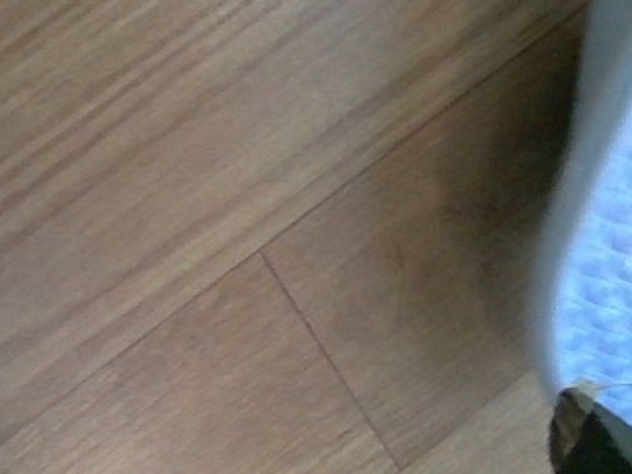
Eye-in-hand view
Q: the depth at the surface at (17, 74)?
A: Maybe 187 mm.
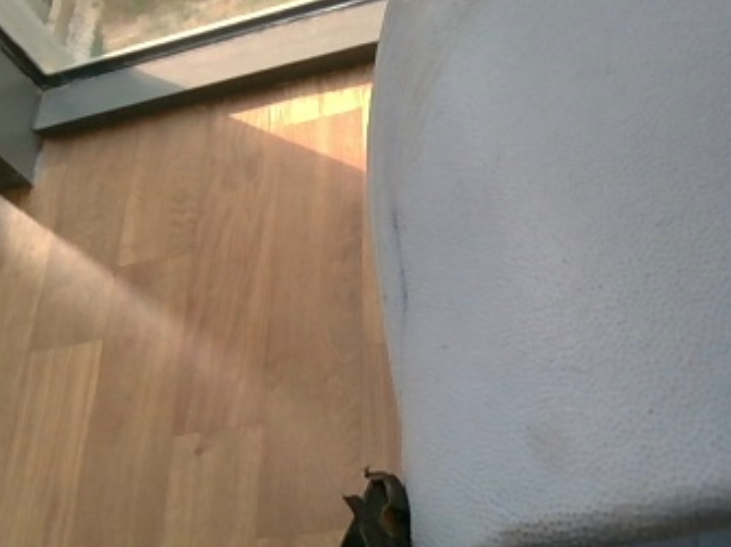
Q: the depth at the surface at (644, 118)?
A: Maybe 79 mm.
